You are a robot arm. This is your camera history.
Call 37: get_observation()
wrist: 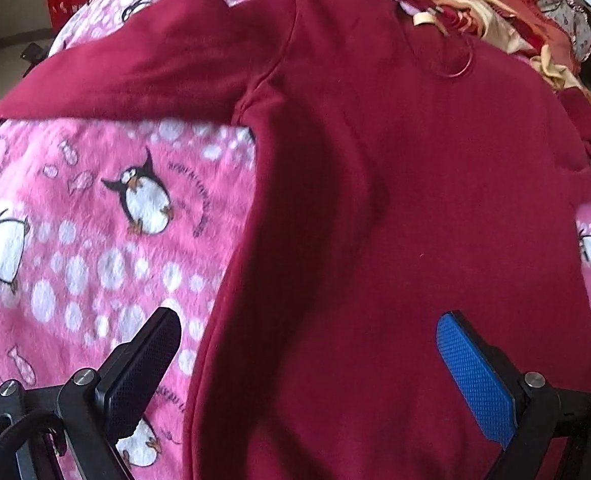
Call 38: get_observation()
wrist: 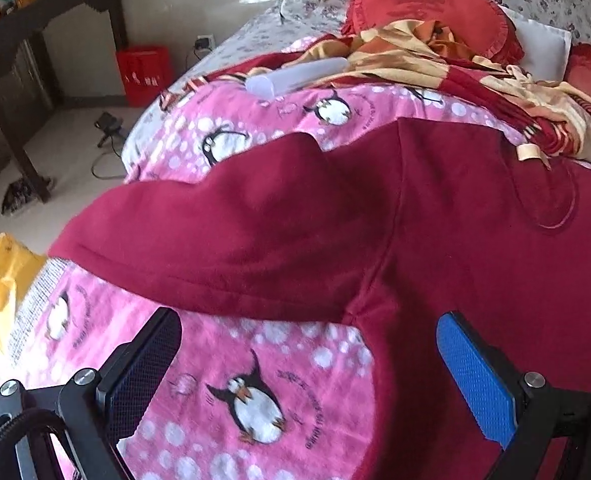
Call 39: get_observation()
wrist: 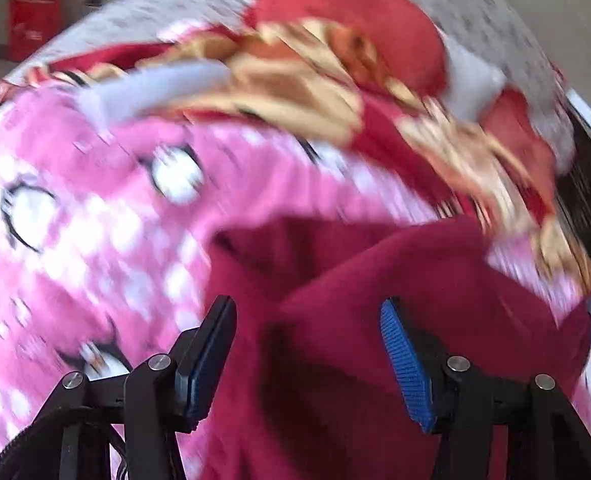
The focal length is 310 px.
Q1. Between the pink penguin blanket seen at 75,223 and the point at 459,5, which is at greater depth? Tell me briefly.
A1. The point at 459,5 is farther.

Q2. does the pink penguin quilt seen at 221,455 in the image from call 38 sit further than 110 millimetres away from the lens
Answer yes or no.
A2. yes

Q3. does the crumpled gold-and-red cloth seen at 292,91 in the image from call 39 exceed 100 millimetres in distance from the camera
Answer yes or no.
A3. yes

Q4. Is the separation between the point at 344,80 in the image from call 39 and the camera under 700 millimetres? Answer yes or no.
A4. yes

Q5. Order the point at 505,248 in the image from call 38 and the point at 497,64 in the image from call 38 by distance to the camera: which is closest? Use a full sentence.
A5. The point at 505,248 in the image from call 38 is in front.

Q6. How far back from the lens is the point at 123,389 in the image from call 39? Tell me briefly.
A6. 70 millimetres, roughly.

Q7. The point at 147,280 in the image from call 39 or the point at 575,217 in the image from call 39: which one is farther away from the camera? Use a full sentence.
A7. The more distant is the point at 575,217 in the image from call 39.

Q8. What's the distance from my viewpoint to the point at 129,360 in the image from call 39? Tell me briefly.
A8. I'd estimate 150 millimetres.

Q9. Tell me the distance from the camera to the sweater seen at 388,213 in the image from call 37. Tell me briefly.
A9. Roughly 213 millimetres from the viewpoint.

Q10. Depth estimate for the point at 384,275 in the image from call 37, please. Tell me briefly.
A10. Looks like 195 millimetres.

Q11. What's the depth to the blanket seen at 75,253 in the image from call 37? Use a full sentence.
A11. The camera is 156 millimetres from the blanket seen at 75,253 in the image from call 37.

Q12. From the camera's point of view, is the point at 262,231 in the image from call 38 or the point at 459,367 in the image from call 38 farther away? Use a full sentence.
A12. It would be the point at 262,231 in the image from call 38.

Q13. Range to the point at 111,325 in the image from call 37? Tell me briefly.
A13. The depth is 152 millimetres.

